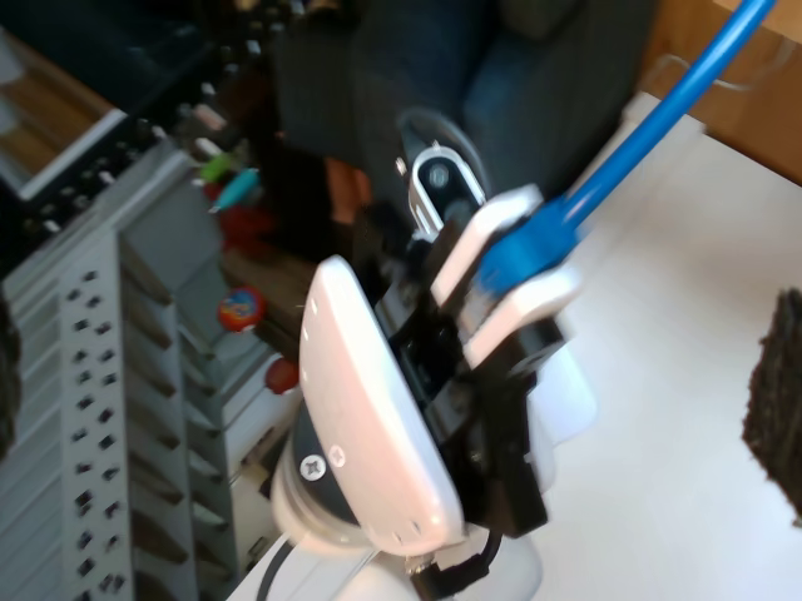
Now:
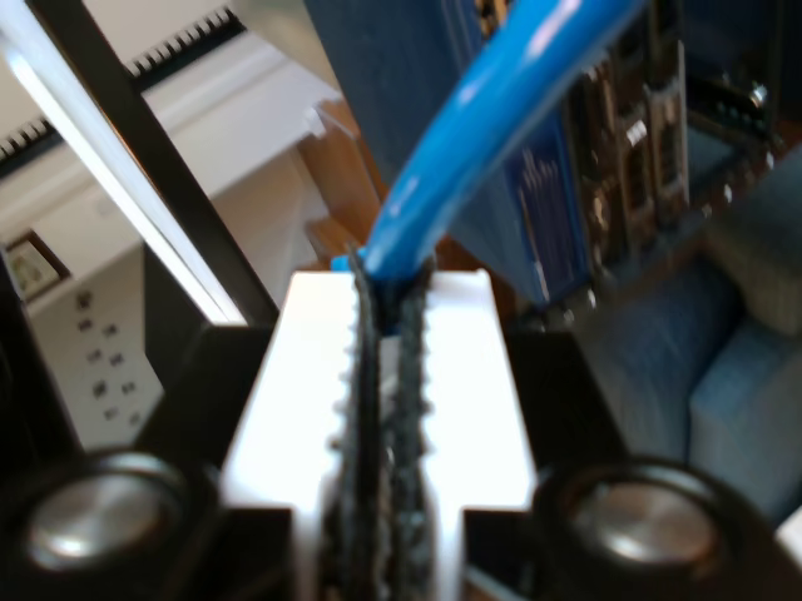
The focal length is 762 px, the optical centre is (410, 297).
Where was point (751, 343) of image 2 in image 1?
[507, 52]
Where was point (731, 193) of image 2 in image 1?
out of view
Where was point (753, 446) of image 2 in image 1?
[510, 155]
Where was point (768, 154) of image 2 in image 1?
out of view
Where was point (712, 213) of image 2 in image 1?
out of view
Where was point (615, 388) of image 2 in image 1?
[402, 92]
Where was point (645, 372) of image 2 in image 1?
[426, 75]
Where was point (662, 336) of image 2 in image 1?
[437, 41]
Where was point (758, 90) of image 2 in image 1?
out of view
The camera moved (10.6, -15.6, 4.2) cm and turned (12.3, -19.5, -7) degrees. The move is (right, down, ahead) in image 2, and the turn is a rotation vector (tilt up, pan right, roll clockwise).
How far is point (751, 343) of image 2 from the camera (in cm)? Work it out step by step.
Match in image 1: (507, 52)
Lens distortion: small
Without the rotation = (507, 52) rotated by (-12.3, 19.5, 7) degrees = (805, 238)
Shift in y = 238 - 343 = -105 px
Pixels from centre = 238 - 297 = -59 px
Depth = (focal length * move down - pixels from centre * move ahead) / shift = (762 * (-15.6) - (-59) * 4.2) / (-105) = (-11887.2 - (-247.8)) / (-105) = -11639.4 / (-105) = 110.9 cm
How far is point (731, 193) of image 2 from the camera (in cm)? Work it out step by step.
Match in image 1: out of view, so can't triangulate
Depth: about 57.2 cm
